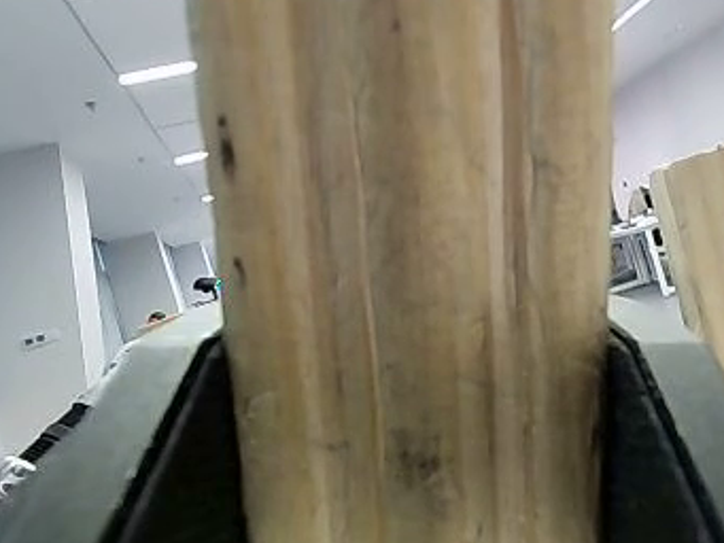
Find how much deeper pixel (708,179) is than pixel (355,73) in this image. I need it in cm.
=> 20
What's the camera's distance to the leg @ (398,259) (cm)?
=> 7
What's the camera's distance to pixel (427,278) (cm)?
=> 7
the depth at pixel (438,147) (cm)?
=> 7
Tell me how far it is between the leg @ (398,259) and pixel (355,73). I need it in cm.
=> 2
